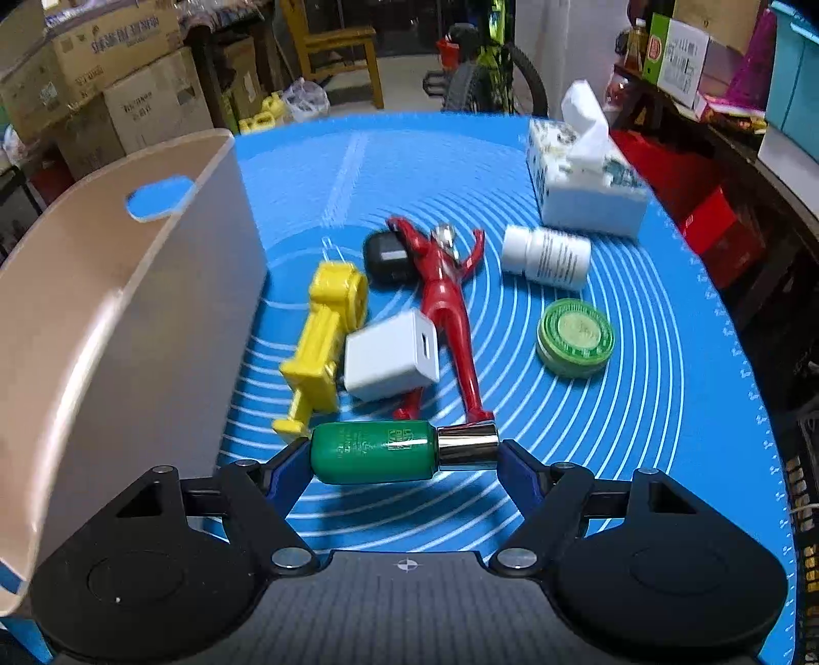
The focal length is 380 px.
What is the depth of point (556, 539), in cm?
6.3
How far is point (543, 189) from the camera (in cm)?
28.6
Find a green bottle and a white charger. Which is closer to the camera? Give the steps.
Green bottle: pixel (374, 450), depth ≈ 13.4 cm
White charger: pixel (392, 356), depth ≈ 19.1 cm
Depths: 13.4 < 19.1
Answer: green bottle
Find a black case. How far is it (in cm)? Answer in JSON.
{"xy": [384, 259], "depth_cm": 25.4}
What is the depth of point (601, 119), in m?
0.235
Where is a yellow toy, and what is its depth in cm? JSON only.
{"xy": [323, 343], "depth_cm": 20.4}
